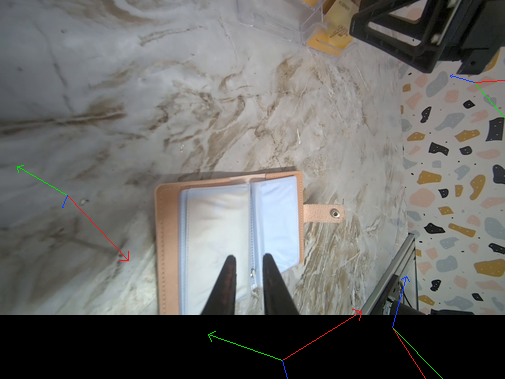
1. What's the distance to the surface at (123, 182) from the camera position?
Close to 11.4 cm.
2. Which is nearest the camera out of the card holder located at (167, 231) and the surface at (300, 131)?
That would be the card holder located at (167, 231).
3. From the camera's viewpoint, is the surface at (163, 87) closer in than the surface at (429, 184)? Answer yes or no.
yes
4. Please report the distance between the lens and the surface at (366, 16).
Estimated at 16.3 cm.
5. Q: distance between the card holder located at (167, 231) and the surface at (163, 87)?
Around 9.7 cm.
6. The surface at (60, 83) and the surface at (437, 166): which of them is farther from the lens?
The surface at (437, 166), by depth.
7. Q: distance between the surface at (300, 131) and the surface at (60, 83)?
Looks like 21.2 cm.
